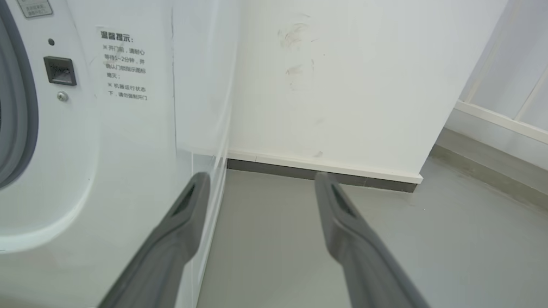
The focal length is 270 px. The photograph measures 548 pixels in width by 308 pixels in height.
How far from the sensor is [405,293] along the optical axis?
0.209 ft

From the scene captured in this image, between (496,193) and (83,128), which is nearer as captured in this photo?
(83,128)

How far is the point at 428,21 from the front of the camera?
745 mm

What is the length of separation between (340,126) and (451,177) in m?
0.624

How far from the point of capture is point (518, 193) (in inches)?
43.96

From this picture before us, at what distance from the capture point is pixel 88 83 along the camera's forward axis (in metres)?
0.218

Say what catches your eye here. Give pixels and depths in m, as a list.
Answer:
- white wall [345, 54]: 0.791 m
- machine [128, 162]: 0.236 m

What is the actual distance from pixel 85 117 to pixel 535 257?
1.194 meters

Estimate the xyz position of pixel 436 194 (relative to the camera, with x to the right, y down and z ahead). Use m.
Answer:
(0.614, 0.154, 1.037)

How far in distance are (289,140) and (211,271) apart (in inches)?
19.39

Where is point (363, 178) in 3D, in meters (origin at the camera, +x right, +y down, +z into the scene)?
(0.318, 0.088, 0.980)

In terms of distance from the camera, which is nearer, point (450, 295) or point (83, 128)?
point (83, 128)

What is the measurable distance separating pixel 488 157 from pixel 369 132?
776 millimetres

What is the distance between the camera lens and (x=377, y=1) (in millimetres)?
726

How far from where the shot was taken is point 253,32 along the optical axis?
2.515 ft

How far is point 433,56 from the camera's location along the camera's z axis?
788 mm

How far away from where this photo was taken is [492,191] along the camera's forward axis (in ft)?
3.646

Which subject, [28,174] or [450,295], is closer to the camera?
[28,174]
